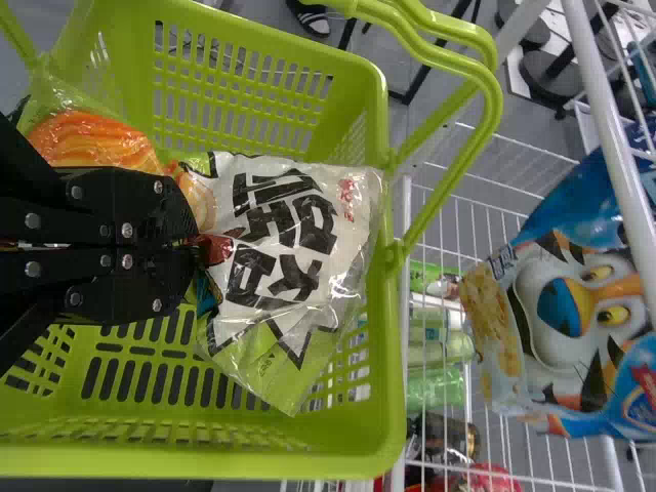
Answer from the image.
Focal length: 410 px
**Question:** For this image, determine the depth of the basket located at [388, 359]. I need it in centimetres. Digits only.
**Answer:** 24.3

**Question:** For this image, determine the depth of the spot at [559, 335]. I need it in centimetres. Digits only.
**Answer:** 35.4

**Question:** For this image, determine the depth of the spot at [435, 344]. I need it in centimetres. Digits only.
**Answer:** 66.6

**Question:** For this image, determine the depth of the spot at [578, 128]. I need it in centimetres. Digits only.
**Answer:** 190.2

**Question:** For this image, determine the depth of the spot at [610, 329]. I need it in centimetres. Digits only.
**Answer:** 32.3

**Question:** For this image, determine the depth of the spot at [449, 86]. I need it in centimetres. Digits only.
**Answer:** 176.2

